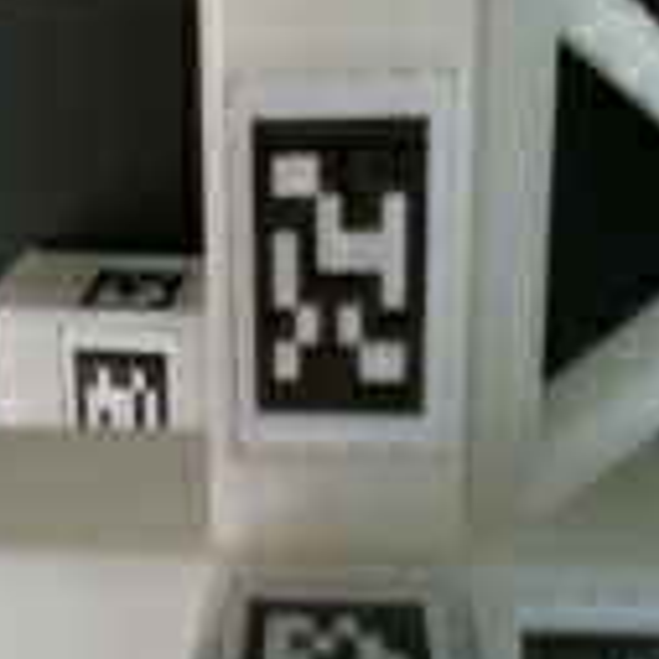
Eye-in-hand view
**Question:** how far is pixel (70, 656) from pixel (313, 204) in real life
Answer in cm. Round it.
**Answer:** 4 centimeters

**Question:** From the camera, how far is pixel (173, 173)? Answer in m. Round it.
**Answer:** 0.19 meters

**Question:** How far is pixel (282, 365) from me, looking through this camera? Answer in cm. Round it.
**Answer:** 10 centimeters

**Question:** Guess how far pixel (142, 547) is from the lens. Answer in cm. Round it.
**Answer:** 9 centimeters

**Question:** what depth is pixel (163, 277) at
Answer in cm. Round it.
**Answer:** 18 centimeters

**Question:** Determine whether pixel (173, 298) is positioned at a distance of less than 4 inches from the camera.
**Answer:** no

